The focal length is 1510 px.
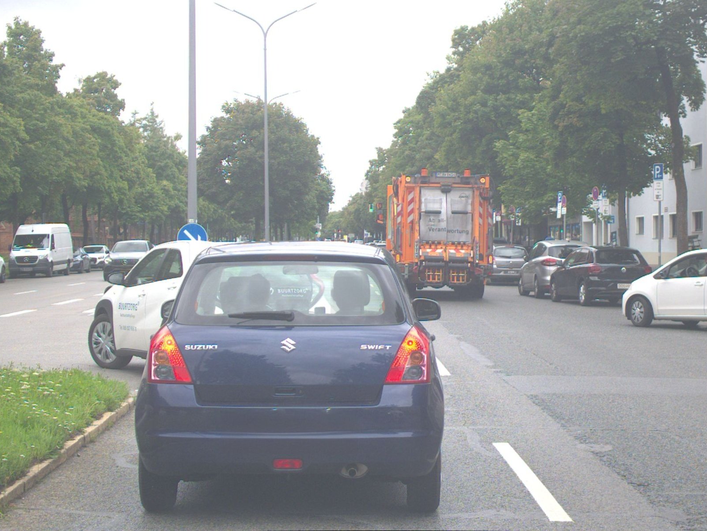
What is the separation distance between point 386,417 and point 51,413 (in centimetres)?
356

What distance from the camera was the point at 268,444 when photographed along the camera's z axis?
785cm

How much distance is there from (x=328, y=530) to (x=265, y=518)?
38cm

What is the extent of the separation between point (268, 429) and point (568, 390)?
8194mm

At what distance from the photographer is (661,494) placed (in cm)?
922

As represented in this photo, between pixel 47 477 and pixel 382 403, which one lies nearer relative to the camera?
pixel 382 403

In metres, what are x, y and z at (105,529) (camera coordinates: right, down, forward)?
(-1.30, 1.38, 7.99)

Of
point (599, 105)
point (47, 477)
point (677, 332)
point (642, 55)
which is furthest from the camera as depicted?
point (599, 105)

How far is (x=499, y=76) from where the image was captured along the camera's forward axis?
61.6 m

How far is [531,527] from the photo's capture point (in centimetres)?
812

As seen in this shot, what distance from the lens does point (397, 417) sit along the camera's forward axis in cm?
786

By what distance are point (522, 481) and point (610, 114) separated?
110ft

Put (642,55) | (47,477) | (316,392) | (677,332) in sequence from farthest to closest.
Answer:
(642,55), (677,332), (47,477), (316,392)

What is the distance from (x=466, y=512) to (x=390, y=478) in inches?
33.5

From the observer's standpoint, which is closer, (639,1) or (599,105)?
(639,1)

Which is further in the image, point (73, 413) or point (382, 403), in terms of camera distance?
point (73, 413)

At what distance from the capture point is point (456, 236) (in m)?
37.9

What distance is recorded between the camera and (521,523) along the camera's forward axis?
8.22 metres

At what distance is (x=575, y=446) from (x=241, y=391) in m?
4.28

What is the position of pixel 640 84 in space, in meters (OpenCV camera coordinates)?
(7.22, -4.52, 37.99)

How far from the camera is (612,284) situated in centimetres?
3571

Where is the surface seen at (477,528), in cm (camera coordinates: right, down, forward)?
(65, 137, 798)

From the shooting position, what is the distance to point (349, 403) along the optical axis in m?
7.91
